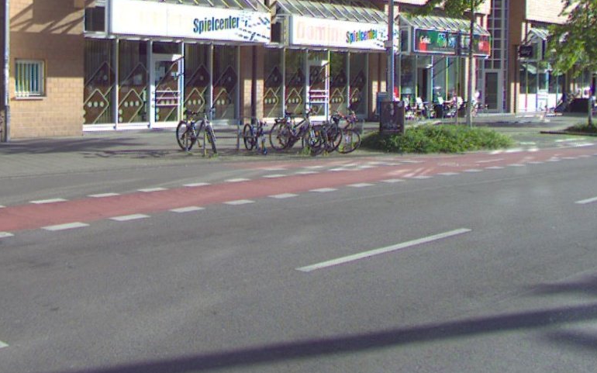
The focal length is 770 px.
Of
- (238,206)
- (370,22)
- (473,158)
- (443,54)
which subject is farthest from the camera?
(443,54)

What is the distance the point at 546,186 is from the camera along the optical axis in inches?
519

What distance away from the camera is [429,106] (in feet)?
132

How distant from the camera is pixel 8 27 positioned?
17.7 m

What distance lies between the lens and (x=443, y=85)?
3929cm

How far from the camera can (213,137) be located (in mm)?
21195

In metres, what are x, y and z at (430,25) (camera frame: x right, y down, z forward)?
(5.30, -6.37, 32.69)

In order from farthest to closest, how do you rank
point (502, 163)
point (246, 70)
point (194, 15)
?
point (246, 70), point (194, 15), point (502, 163)

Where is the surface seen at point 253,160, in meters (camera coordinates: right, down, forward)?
(-0.97, -0.51, 16.64)

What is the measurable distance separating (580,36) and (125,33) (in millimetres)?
19289

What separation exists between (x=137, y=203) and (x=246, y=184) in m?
2.67

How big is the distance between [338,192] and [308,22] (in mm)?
15621

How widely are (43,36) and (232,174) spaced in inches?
339

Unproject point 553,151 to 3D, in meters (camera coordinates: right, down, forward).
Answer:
(6.21, -0.93, 21.07)

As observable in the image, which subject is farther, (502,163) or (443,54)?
(443,54)

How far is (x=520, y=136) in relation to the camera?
26.6 metres

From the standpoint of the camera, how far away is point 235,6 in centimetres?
2354

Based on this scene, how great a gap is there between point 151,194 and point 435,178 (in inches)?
207

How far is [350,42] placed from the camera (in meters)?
28.5

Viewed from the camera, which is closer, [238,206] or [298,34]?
[238,206]

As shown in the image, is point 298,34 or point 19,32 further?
point 298,34

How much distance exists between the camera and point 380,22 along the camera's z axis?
98.0ft

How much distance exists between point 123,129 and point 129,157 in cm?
608
